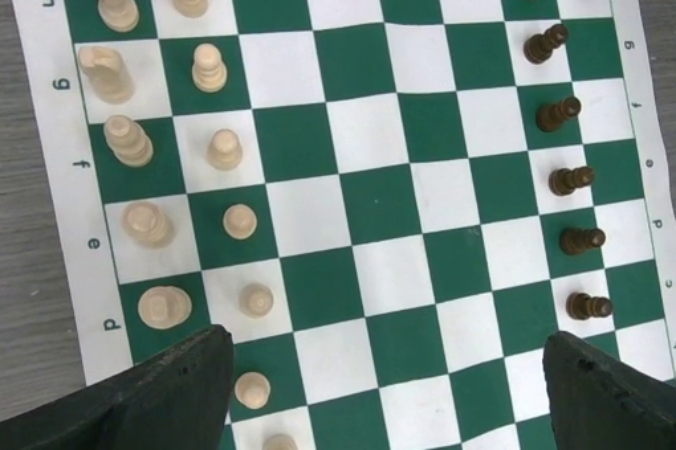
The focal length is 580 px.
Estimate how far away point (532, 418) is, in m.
0.320
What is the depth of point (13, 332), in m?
0.248
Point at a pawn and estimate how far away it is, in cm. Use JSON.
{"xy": [211, 72], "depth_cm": 25.9}
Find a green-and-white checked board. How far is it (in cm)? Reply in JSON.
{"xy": [382, 94], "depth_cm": 29.9}
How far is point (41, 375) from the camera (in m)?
0.251
